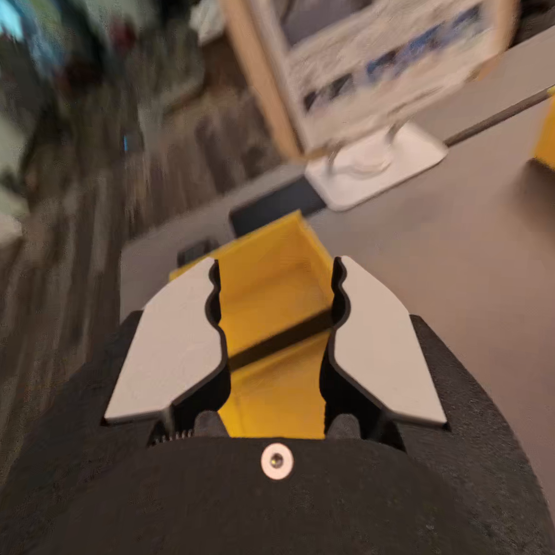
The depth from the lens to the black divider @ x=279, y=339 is 13.3 inches.
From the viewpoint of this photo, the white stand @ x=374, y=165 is 19.7 inches away.
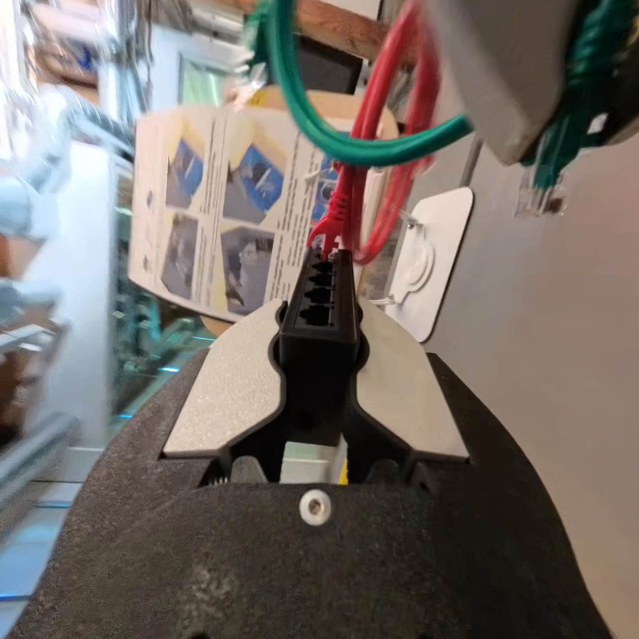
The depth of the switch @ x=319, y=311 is 3.7 inches.
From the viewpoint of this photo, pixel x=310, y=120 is 3.8 inches away.
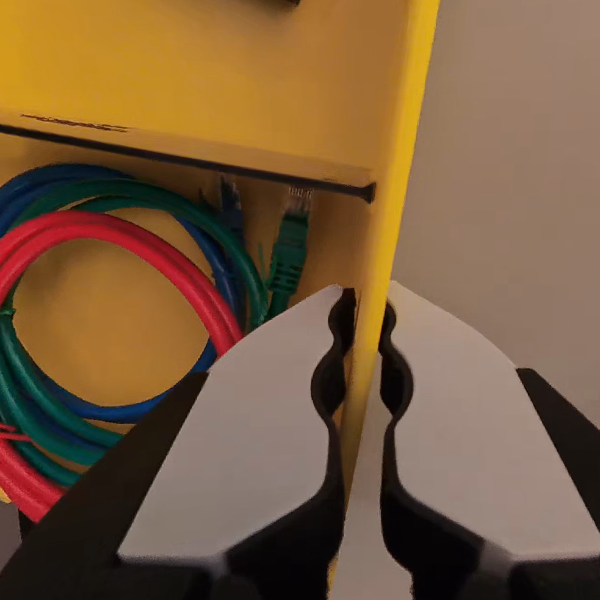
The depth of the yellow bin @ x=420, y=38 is 3.6 inches.
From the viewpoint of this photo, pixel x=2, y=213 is 7.9 inches away.
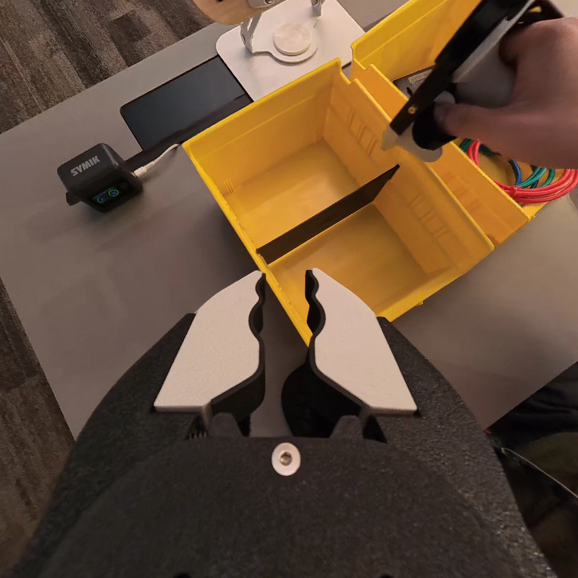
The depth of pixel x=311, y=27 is 16.1 inches.
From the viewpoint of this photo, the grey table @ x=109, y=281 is 13.8 inches away.
